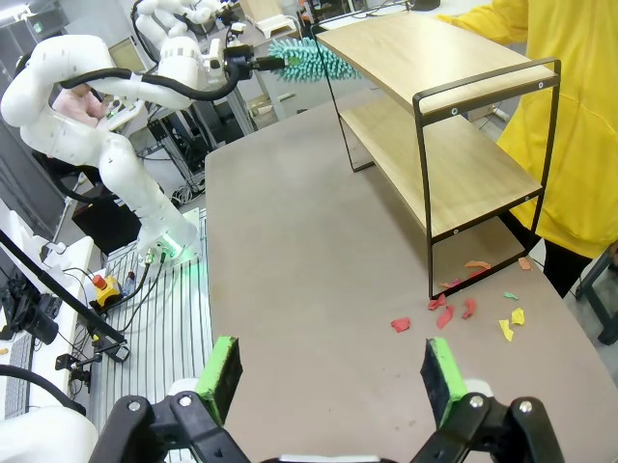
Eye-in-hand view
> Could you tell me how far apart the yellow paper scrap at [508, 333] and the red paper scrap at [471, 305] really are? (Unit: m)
About 0.079 m
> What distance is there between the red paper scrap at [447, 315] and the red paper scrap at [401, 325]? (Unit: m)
About 0.078 m
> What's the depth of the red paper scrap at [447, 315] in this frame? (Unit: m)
About 0.523 m
